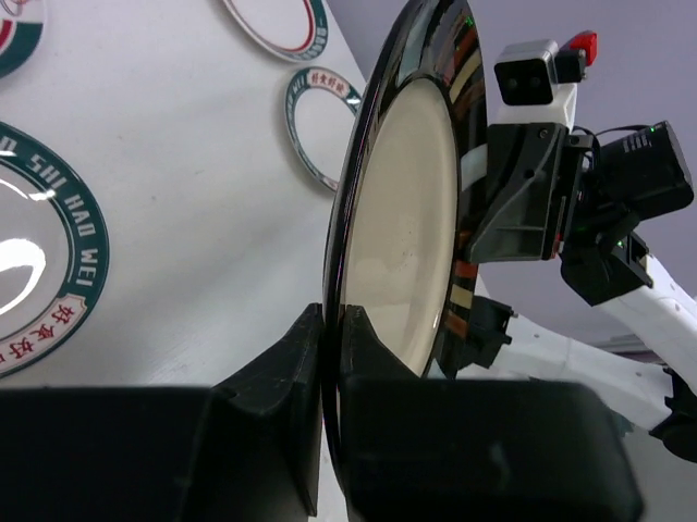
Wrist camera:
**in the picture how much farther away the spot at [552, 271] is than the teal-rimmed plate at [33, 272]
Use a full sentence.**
The spot at [552, 271] sits deeper in the scene than the teal-rimmed plate at [33, 272], by 46.3 cm.

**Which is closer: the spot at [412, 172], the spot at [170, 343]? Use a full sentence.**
For the spot at [412, 172] versus the spot at [170, 343], closer to the camera is the spot at [412, 172].

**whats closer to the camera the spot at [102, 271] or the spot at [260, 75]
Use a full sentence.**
Between the spot at [102, 271] and the spot at [260, 75], the one that comes first in depth is the spot at [102, 271].

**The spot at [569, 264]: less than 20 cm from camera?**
no

